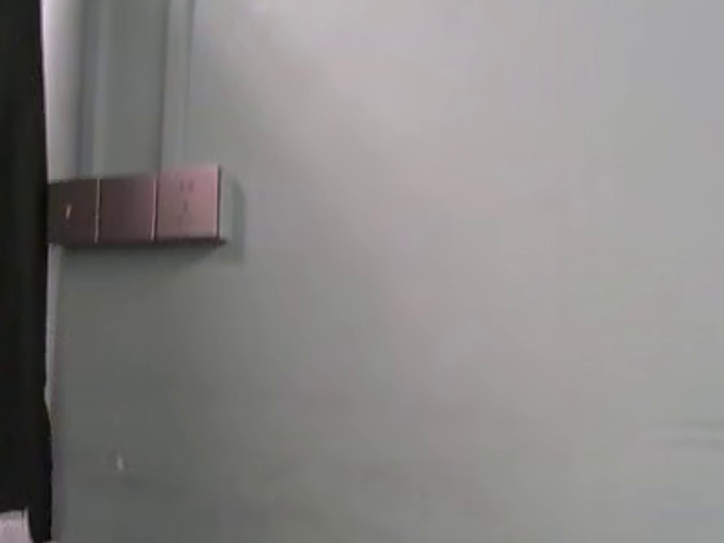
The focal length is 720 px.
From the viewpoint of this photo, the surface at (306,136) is 87 centimeters away.
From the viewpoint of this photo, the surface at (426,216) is 82 centimeters away.
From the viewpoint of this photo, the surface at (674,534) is 71 centimeters away.
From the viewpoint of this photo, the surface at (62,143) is 95 centimeters away.
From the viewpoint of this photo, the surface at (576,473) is 74 centimeters away.
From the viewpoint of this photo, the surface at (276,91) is 88 centimeters away.
